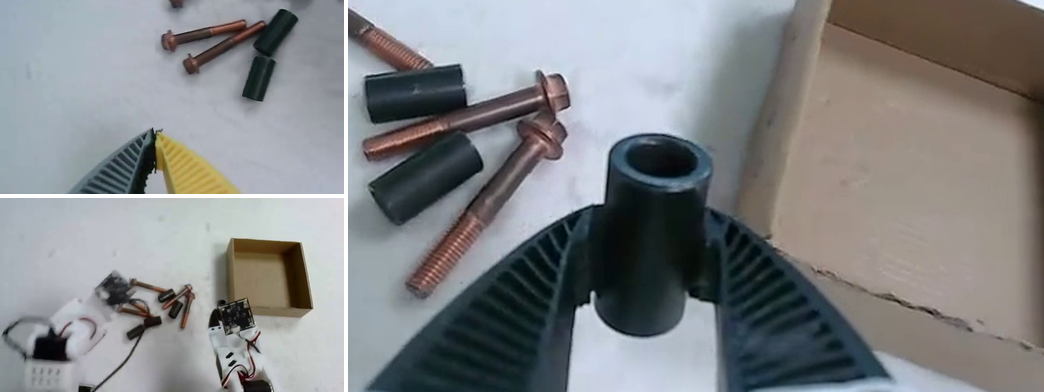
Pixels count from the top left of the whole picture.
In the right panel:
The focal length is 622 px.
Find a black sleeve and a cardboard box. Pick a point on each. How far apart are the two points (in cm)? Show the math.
Black sleeve: at (660, 190), depth ~ 11.1 cm
Cardboard box: at (813, 60), depth ~ 21.5 cm
Gap across the image ~ 6.1 cm
Depth gap = 21.5 - 11.1 = 10.4 cm
Distance = sqrt(gap across the image**2 + depth gap**2) = sqrt(6.1**2 + 10.4**2) = 12.1 cm
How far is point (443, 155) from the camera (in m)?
0.207
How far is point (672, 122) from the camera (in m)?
0.249
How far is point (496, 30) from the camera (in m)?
0.253
